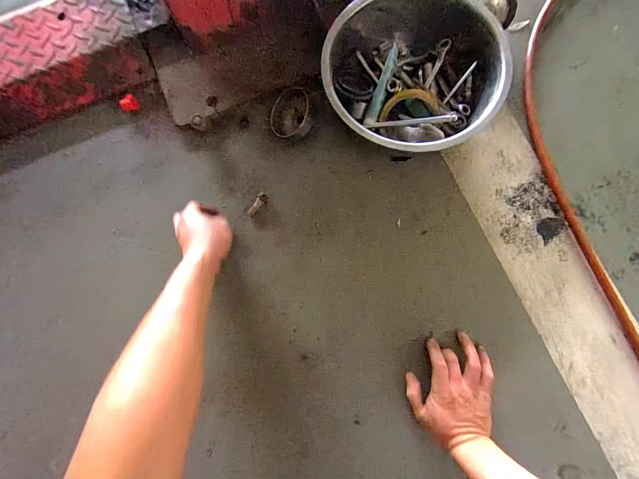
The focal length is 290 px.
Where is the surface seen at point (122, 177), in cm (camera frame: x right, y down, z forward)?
(-36.4, -11.5, 53.4)

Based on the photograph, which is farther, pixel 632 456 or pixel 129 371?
pixel 632 456

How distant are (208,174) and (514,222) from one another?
0.544 meters

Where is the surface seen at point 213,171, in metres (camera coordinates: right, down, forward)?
(-0.196, -0.126, 0.533)

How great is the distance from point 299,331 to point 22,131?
64.7 centimetres

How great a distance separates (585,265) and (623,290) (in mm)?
85

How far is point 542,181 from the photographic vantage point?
50.1cm

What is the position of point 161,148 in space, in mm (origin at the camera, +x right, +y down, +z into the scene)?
(-294, -170, 538)

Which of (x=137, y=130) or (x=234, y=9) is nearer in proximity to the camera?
(x=234, y=9)

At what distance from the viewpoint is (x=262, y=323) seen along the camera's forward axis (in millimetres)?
527

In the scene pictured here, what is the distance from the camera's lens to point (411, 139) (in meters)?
0.441

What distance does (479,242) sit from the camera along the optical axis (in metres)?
0.495

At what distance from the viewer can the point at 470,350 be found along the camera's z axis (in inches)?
17.43

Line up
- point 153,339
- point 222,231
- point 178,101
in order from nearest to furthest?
point 153,339 < point 222,231 < point 178,101

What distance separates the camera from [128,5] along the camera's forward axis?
54.0cm

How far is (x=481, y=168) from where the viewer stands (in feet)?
1.670

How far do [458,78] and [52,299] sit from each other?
81.3cm

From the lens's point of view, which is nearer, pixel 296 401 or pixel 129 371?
pixel 129 371

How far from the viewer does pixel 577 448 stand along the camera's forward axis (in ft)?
1.440

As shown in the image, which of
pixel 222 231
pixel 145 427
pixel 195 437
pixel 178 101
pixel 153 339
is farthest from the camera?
pixel 178 101

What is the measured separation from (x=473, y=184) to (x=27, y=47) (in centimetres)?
84.3

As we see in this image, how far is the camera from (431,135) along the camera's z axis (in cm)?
43.1

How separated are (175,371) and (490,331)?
47.1 cm
